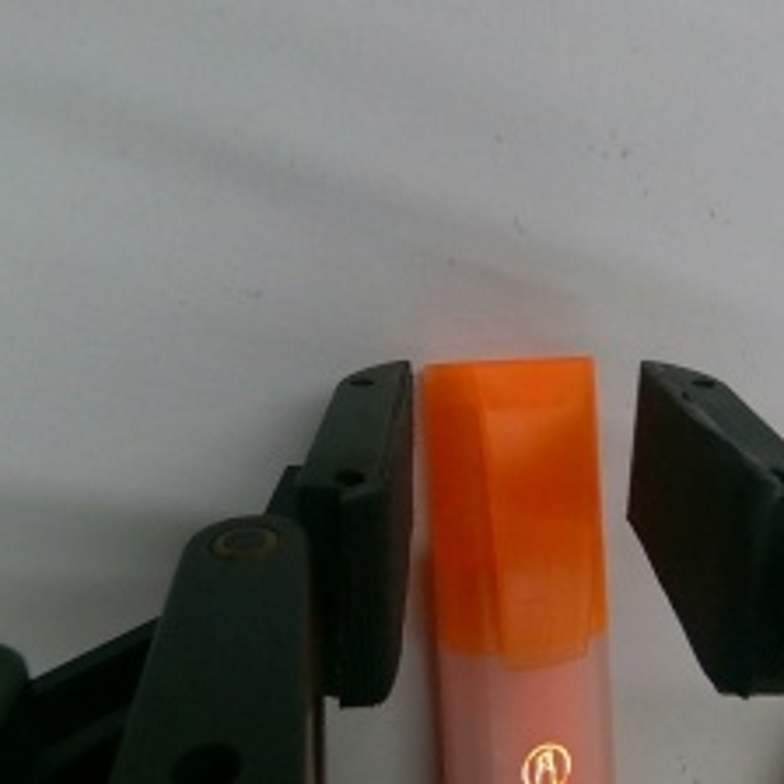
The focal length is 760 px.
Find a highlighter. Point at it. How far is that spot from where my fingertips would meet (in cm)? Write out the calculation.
Where the fingertips would meet: at (537, 470), depth ≈ 11.4 cm
Highlighter: at (505, 411), depth ≈ 10.1 cm
Ahead = object depth - fingertip depth = 10.1 - 11.4 = -1.3 cm
Right of the fingertips ≈ -0.5 cm
Down from the fingertips ≈ -0.9 cm
Straight-line distance = √(ahead² + right² + down²) = √((-1.3)² + (-0.5)² + (-0.9)²) = 1.7 cm
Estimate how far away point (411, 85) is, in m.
0.108
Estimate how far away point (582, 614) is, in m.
0.105
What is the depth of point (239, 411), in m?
0.102
